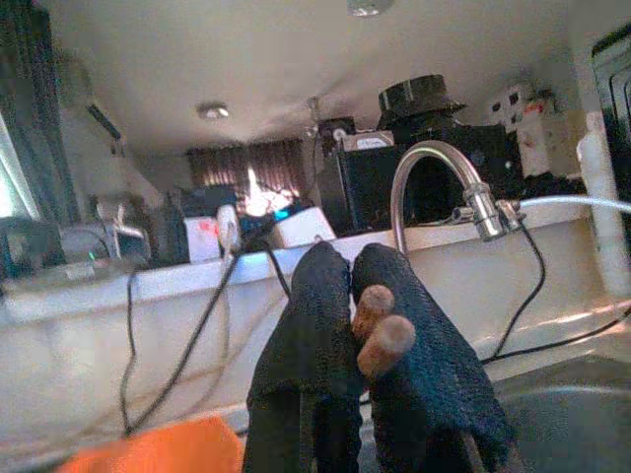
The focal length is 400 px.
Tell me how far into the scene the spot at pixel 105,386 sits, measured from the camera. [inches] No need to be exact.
Approx. 19 in.
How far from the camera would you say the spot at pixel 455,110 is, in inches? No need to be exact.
Approx. 29 in.
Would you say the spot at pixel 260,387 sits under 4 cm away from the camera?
No.
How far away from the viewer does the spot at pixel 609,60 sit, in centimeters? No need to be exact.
Approx. 51 cm.
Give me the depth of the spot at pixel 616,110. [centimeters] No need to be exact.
Approx. 52 cm.
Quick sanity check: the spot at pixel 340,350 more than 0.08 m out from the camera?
No.
